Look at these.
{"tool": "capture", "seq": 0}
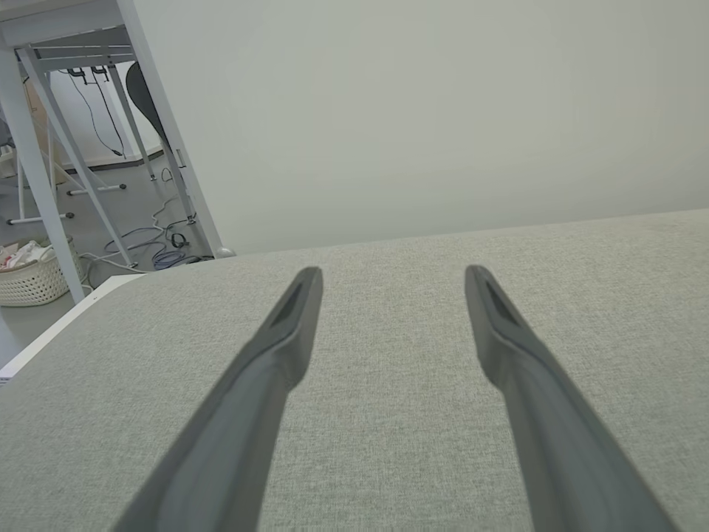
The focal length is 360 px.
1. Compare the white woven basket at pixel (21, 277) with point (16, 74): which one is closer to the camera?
point (16, 74)
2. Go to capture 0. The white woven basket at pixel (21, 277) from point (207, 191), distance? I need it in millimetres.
974
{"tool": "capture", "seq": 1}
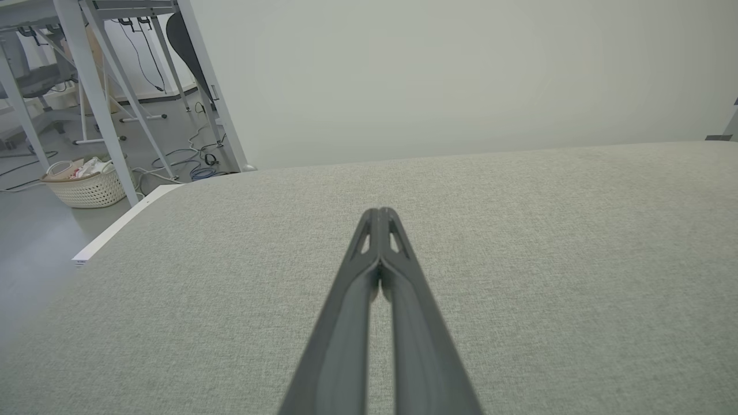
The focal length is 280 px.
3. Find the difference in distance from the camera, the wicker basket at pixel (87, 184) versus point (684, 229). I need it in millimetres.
861
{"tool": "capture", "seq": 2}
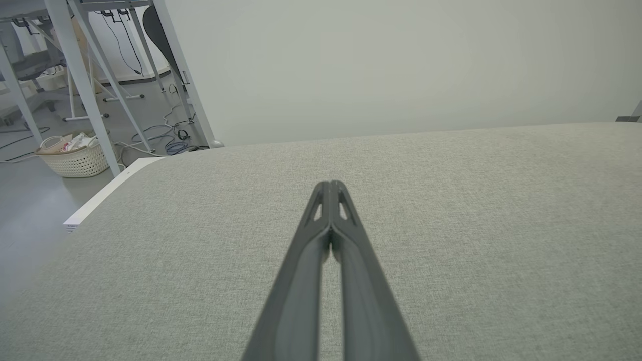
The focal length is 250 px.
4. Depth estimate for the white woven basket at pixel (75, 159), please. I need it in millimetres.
1140
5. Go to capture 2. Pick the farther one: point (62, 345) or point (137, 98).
point (137, 98)
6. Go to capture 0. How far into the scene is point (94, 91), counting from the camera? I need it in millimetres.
2203
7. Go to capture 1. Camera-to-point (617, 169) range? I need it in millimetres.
385
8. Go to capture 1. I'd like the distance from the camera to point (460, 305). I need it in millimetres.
231
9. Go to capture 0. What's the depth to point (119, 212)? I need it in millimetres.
2105
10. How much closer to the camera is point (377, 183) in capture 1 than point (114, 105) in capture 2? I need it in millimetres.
1837
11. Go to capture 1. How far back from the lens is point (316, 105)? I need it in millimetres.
669
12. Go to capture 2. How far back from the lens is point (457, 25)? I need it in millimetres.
528
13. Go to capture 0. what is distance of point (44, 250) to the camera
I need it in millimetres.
1247
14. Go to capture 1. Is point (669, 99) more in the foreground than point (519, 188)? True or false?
False
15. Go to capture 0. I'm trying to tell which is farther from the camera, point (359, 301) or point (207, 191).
point (207, 191)
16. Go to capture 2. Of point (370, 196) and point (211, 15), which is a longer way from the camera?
point (211, 15)
